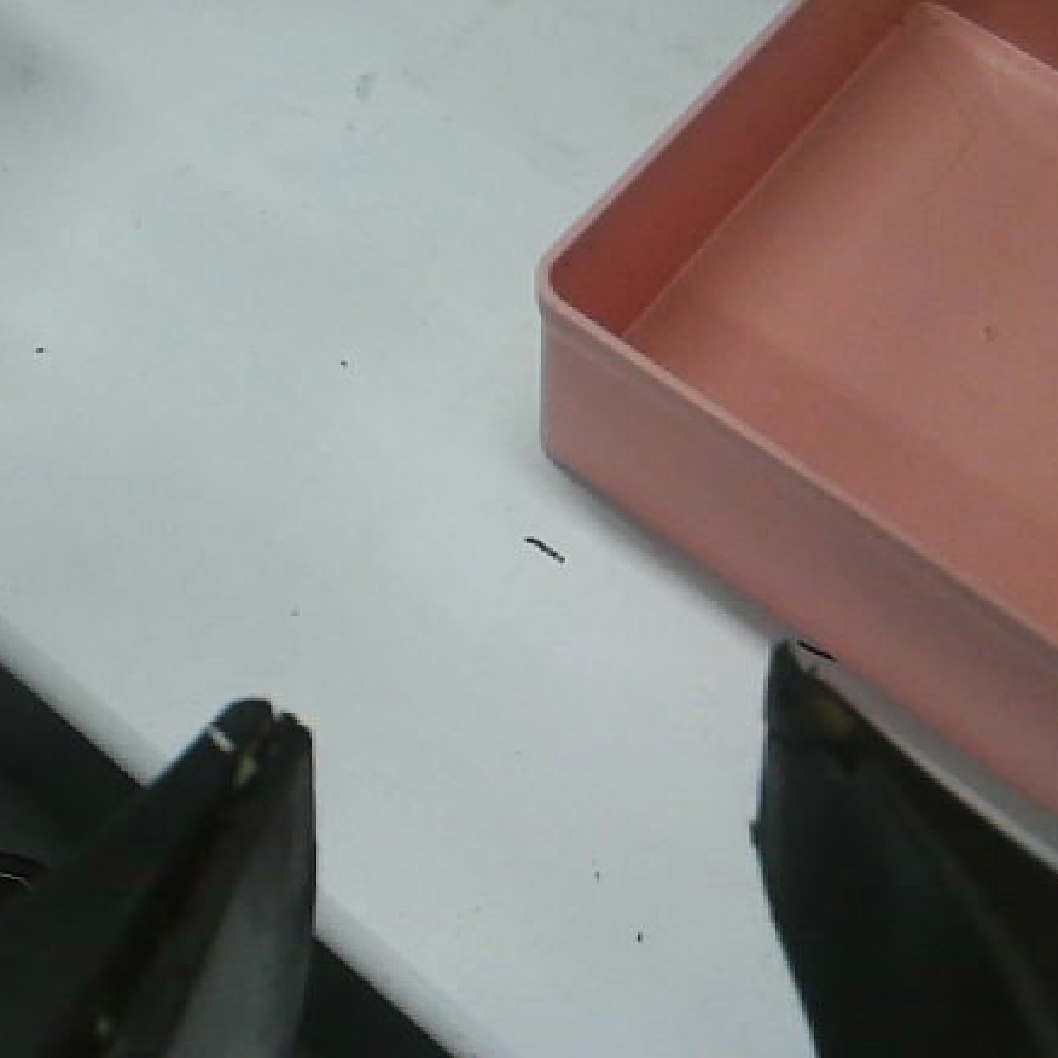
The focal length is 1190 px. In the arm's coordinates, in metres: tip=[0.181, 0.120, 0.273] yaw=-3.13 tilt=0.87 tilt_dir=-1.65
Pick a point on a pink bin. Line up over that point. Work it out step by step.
Pink bin: pixel (919, 334)
Where the gripper would land: (448, 1005)
Gap right in the picture ≈ 0.177 m
Gap up in the picture ≈ 0.232 m
Picture right, in the arm's axes = (cos(yaw), sin(yaw)) = (cos(-3.13), sin(-3.13)) = (-1.000, -0.012)
Picture up, in the arm's axes = (-sin(yaw), cos(yaw)) = (0.012, -1.000)
Move = gap right × picture right + gap up × picture up = 0.177 × (-1.000, -0.012) + 0.232 × (0.012, -1.000) = (-0.174, -0.234) m
New position = tip + move = (0.181, 0.120) + (-0.174, -0.234) = (0.007, -0.114) m
Length of the move = √((-0.174)² + (-0.234)²) = 0.292 m
Lined up before moving (within 0.02 m)? 0.292 ≥ 0.02, so no
